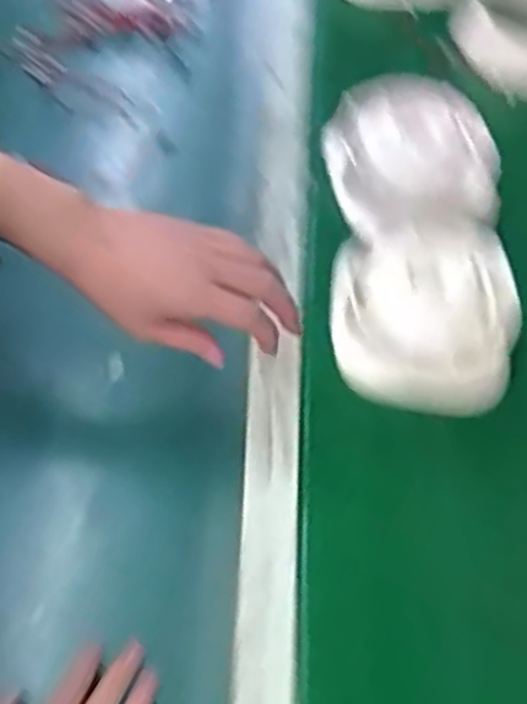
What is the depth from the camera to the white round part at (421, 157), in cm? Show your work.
Opposite edges: (321, 153), (499, 155)
Physical size across the view ≈ 15.8 cm
Size in the image = √((499 − 321)² + (155 − 153)²) = 178 px
Focal length ≈ 820 px
Depth = focal length × physical size / size in the image = 820 × 15.8 / 178 = 72.8 cm
